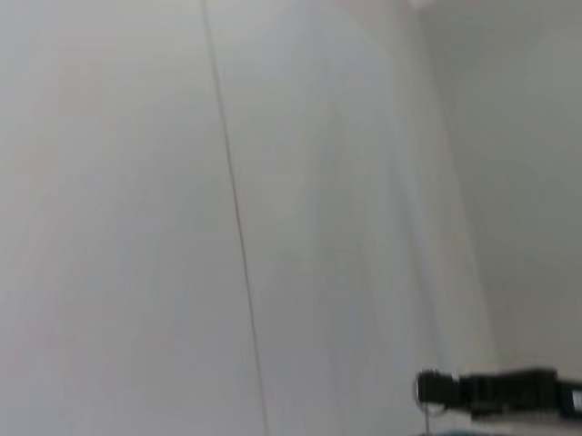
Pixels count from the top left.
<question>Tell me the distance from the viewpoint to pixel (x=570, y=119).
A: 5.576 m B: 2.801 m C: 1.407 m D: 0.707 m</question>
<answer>C</answer>
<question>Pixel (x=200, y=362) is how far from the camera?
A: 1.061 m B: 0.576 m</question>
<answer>B</answer>
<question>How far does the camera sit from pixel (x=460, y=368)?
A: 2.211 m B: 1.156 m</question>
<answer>B</answer>
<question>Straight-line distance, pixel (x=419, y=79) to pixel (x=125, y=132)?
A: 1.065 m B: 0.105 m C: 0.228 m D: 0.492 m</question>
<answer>A</answer>
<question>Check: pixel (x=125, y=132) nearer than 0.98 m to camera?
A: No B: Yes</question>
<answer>B</answer>
